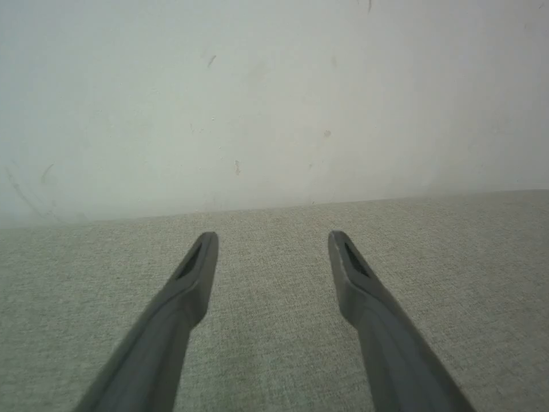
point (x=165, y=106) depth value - 13 in
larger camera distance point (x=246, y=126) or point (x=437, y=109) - Point (x=437, y=109)
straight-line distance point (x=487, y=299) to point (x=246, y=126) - 12 in
